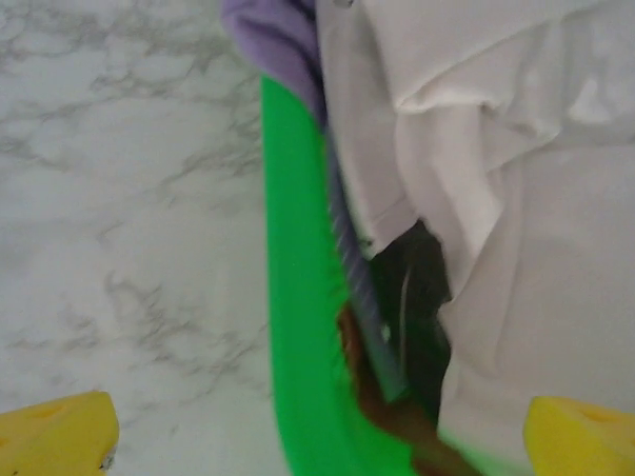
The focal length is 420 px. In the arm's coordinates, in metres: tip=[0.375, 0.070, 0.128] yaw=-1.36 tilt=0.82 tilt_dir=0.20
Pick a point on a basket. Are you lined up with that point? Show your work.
Basket: at (297, 316)
Where the gripper would land if lowered vertically: (319, 417)
Offset right in the image ≈ -0.007 m
Offset up in the image ≈ 0.027 m
Image right, in the arm's axes = (cos(yaw), sin(yaw)) = (cos(-1.36), sin(-1.36)) = (0.209, -0.978)
Image up, in the arm's axes = (-sin(yaw), cos(yaw)) = (0.978, 0.209)
Move = offset right * image right + offset up * image up = -0.007 * (0.209, -0.978) + 0.027 * (0.978, 0.209) = (0.025, 0.012) m
Goal = tip + move = (0.375, 0.070) + (0.025, 0.012) = (0.400, 0.082) m
Length of the move = sqrt(0.025^2 + 0.012^2) = 0.028 m
Lined up (within 0.02 m)? 0.028 >= 0.02, so no
